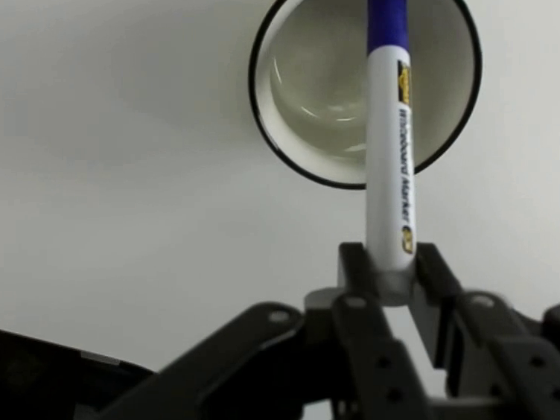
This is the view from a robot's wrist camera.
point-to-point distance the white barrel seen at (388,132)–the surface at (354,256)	1.8 inches
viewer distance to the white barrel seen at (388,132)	6.9 inches
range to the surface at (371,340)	4.1 inches
